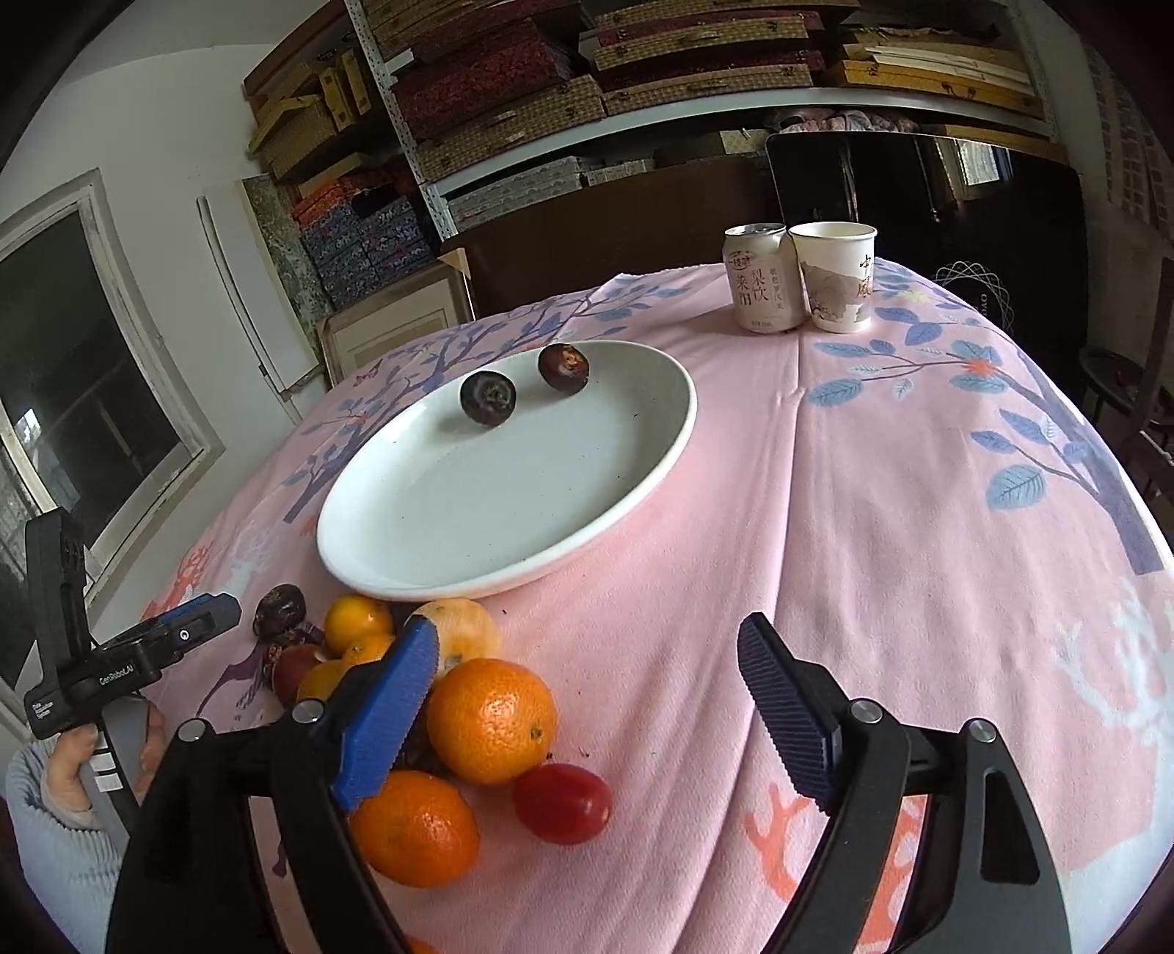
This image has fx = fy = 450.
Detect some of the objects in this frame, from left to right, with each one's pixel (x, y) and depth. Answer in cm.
dark brown chestnut: [281, 610]; 23.7 cm
white oval plate: [438, 503]; 28.8 cm
pale yellow fruit: [467, 631]; 16.7 cm
dark brown chestnut: [489, 398]; 32.9 cm
patterned storage box: [533, 128]; 85.6 cm
patterned storage box: [563, 176]; 98.7 cm
dark brown chestnut: [564, 368]; 32.7 cm
red cherry tomato: [565, 804]; 11.3 cm
patterned storage box: [627, 169]; 94.2 cm
white paper cup: [836, 259]; 26.4 cm

